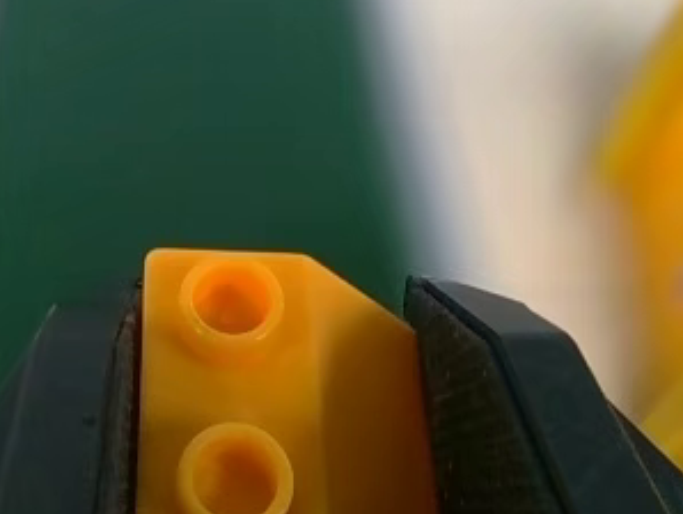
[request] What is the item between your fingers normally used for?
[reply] It is normally used for building things by snapping it together with other pieces as a toy.
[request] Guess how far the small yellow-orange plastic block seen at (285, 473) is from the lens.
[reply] 3.2 inches
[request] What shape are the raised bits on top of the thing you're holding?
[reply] They are round, hollow cylinders.
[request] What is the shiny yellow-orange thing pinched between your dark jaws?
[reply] It is a plastic toy building block.
